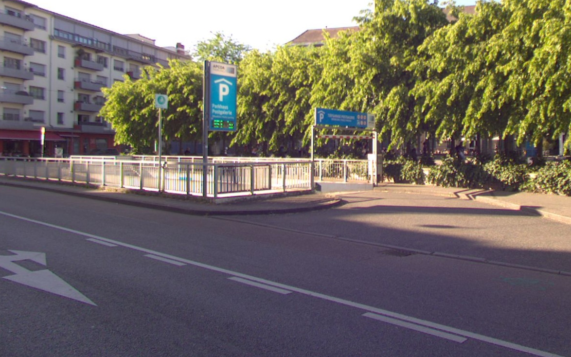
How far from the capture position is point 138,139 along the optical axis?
119ft

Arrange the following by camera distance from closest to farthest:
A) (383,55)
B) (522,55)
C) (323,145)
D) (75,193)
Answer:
(522,55), (75,193), (383,55), (323,145)

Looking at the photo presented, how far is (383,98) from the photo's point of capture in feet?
64.3

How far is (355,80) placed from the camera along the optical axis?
21718mm

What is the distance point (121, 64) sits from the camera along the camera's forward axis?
75.0 metres

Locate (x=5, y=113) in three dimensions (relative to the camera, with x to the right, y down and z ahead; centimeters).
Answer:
(-3160, -737, 5791)

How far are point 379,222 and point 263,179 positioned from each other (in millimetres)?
5056

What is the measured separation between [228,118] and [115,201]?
4330 millimetres

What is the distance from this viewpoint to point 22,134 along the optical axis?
5903cm

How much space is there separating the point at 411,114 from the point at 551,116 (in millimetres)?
5890

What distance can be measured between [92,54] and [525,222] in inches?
2729

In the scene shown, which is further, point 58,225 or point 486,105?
point 486,105

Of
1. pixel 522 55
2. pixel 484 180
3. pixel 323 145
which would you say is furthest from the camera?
pixel 323 145

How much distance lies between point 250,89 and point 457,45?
14.9m

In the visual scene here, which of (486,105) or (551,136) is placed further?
(551,136)

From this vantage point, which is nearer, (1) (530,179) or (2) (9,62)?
(1) (530,179)

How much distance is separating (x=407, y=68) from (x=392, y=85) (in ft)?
3.16

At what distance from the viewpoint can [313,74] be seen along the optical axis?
24.9m

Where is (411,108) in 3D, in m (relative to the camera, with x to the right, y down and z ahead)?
(5.06, -2.73, 18.94)

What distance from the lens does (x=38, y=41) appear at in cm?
6084

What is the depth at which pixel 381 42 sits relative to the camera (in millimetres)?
19634

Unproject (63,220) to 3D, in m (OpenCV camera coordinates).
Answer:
(-4.96, 0.89, 11.57)

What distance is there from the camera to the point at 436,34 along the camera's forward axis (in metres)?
17.4
